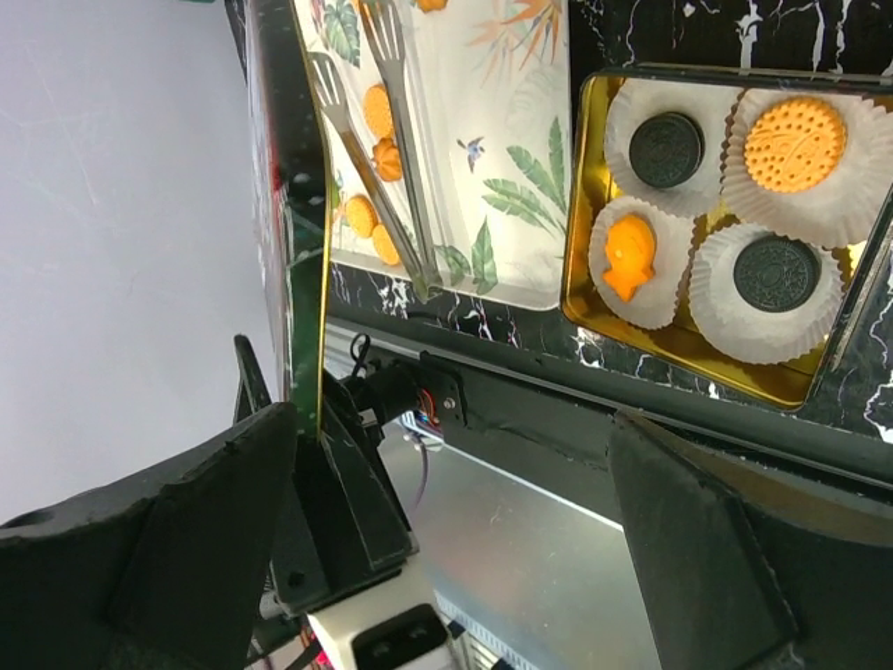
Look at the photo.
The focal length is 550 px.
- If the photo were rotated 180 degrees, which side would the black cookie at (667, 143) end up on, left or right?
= left
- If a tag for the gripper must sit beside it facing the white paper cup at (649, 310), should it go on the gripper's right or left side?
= right
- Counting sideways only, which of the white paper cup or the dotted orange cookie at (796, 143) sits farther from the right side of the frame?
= the white paper cup
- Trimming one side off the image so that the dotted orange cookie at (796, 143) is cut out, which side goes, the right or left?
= right
